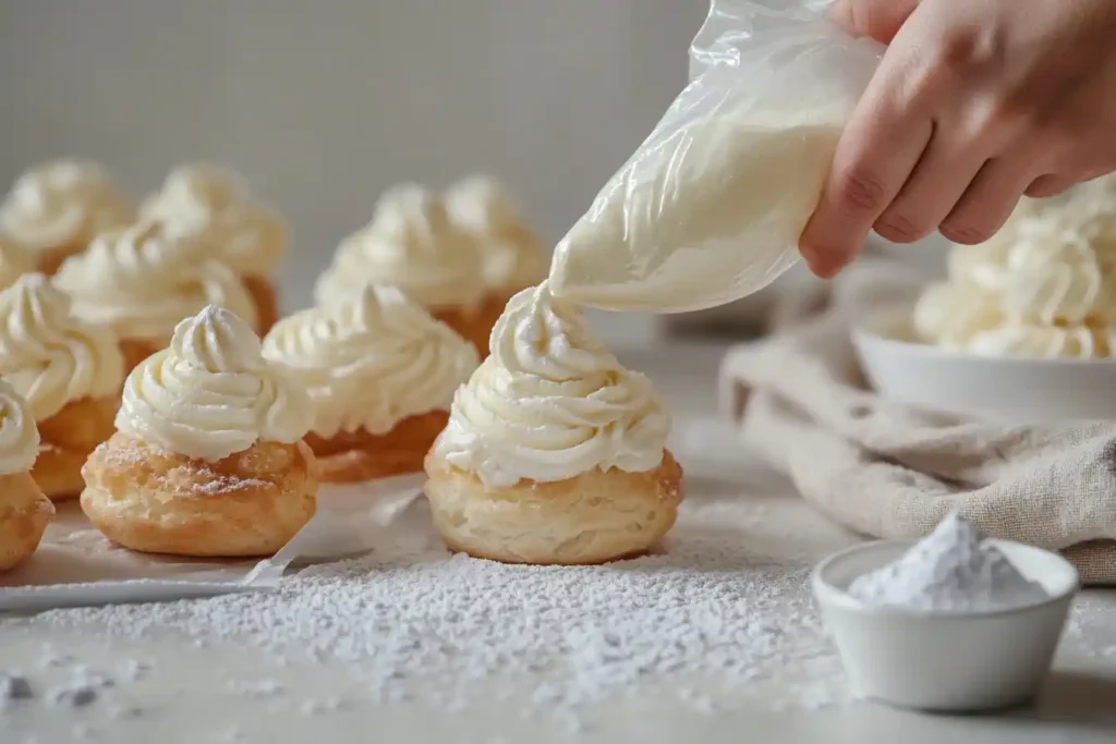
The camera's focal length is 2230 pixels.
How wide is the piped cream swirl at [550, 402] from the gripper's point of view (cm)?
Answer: Approx. 5.4 cm
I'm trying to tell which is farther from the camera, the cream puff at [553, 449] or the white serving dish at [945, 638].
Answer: The cream puff
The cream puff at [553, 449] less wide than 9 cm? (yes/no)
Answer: Yes
